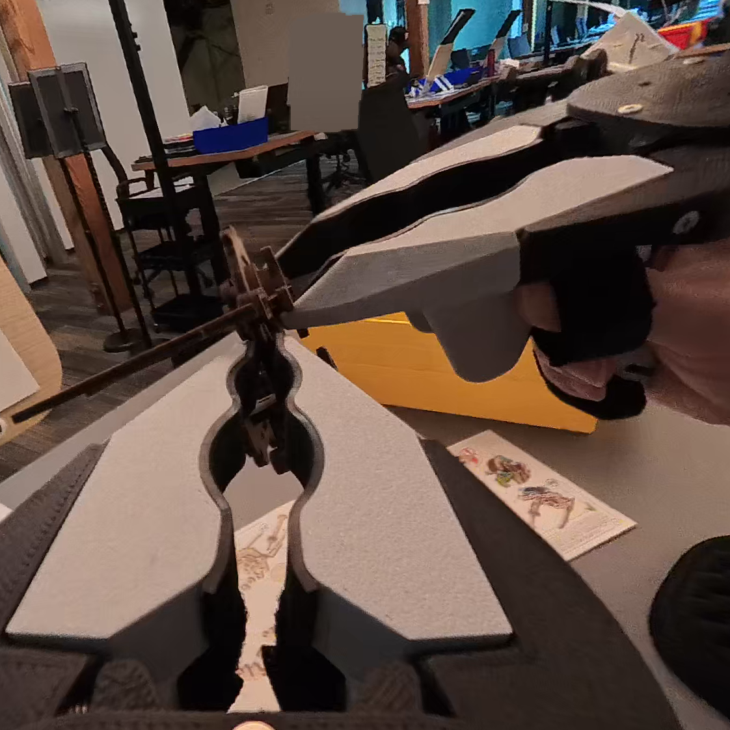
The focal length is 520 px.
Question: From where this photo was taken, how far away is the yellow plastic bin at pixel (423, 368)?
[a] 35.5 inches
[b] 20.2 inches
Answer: [b] 20.2 inches

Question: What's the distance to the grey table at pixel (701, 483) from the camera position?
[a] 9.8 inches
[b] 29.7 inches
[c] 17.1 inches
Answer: [c] 17.1 inches

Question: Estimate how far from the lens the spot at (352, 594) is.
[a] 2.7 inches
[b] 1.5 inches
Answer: [a] 2.7 inches

